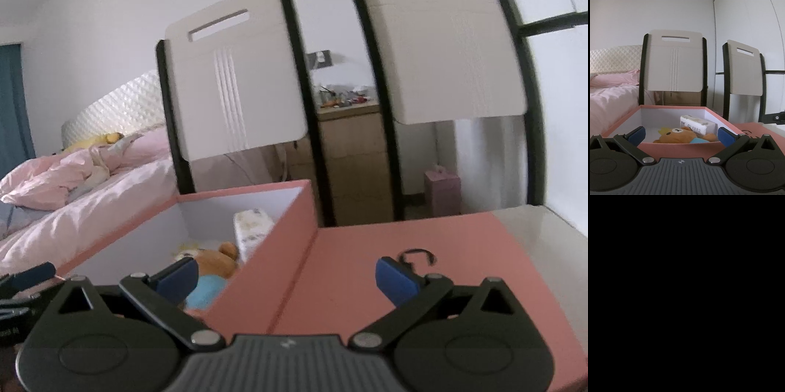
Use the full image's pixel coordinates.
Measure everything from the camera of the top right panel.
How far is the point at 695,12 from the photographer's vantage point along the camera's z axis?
4.357 feet

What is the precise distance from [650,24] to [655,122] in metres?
1.381

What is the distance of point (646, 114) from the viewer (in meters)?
0.484

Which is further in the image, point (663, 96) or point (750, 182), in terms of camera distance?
point (663, 96)

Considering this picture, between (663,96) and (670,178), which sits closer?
(670,178)

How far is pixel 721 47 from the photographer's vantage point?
4.361 feet

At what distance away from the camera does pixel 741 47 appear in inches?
24.28

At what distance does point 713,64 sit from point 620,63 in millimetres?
1212

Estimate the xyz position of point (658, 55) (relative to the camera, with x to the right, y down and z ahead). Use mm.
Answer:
(-143, -212, 527)

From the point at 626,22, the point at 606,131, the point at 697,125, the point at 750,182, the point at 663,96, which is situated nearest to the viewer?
the point at 750,182

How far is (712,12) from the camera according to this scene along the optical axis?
4.508 feet

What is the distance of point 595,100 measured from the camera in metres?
0.254

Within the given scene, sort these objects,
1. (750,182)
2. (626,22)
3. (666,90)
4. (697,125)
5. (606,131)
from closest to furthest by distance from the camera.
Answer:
1. (750,182)
2. (606,131)
3. (697,125)
4. (666,90)
5. (626,22)

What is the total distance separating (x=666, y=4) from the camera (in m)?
1.220

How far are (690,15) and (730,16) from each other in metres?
0.615

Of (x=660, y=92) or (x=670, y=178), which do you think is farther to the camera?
(x=660, y=92)

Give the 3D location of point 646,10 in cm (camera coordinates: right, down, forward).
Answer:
(-57.5, -127.2, 117.6)

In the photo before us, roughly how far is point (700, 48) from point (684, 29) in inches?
40.28

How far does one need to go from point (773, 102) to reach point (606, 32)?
203.1 cm

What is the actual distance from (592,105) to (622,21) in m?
1.591

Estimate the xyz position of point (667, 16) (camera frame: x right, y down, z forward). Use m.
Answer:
(-0.263, -1.143, 1.259)

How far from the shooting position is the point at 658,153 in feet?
0.555

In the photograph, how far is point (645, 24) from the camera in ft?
3.981
